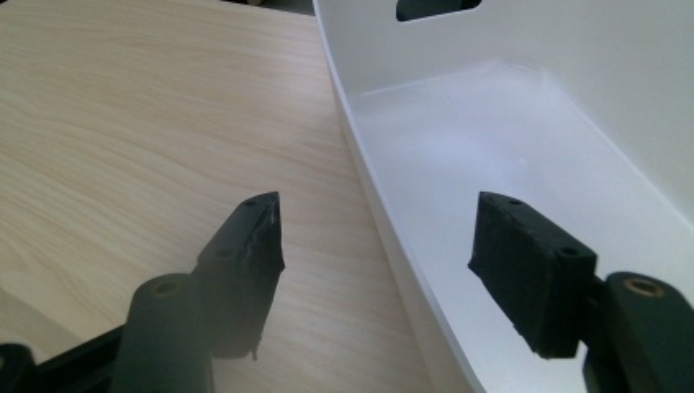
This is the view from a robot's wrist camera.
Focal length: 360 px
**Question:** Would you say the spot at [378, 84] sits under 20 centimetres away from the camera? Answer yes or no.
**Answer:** no

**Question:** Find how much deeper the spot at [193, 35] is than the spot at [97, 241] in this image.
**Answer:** Estimated 14.8 centimetres.

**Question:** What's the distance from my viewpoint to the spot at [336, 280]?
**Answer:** That's 20.7 centimetres.

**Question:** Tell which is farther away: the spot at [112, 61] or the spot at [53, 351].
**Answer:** My answer is the spot at [112, 61].

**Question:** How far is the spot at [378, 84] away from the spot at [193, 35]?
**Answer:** Roughly 22.3 centimetres in a straight line.

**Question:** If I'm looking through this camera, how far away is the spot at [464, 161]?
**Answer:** Close to 25.3 centimetres.

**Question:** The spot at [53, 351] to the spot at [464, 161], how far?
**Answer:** Looks like 27.4 centimetres.

